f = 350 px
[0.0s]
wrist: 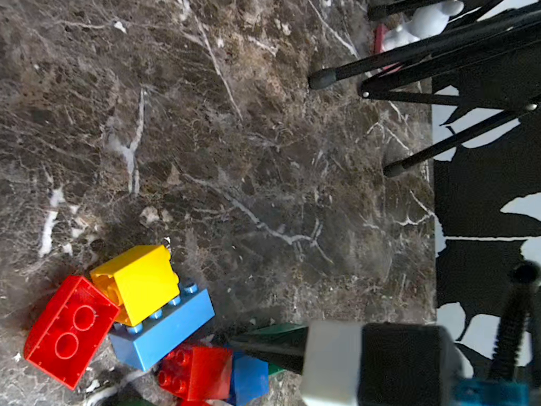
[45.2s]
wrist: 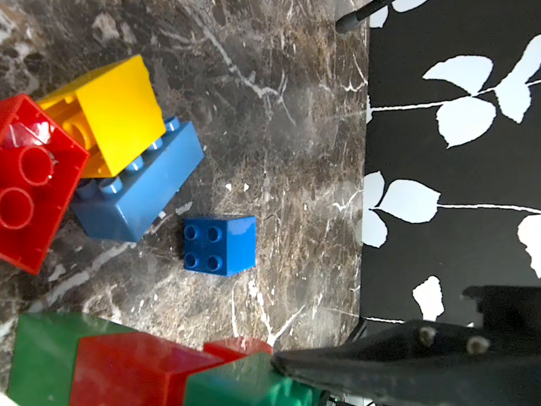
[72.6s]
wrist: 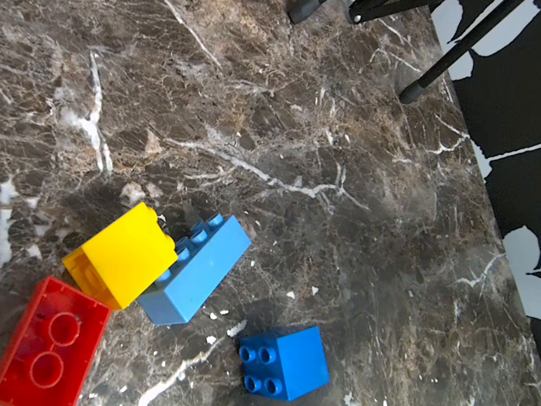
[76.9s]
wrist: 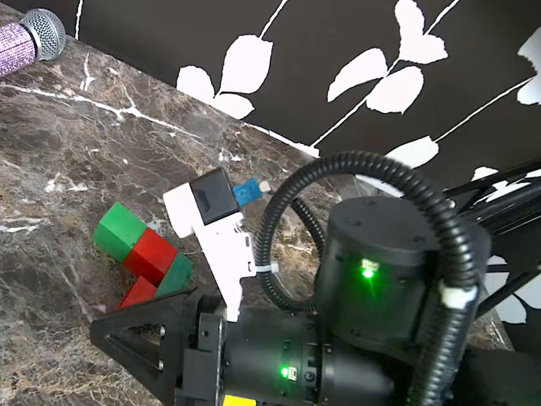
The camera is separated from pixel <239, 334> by 0.217 m.
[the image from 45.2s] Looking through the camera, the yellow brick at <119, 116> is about 0.130 m away.
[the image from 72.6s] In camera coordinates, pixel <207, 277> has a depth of 0.178 m.
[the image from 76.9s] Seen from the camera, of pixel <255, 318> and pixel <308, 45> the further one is pixel <308, 45>.
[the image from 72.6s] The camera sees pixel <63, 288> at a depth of 0.130 m.
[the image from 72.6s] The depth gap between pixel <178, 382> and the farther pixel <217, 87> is 0.092 m.
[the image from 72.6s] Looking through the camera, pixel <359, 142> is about 0.410 m away.
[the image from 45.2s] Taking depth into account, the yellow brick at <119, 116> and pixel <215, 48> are 0.142 m apart.
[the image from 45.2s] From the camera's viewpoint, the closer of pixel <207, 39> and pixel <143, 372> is pixel <143, 372>.
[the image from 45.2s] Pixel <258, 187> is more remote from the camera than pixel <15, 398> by 0.208 m.
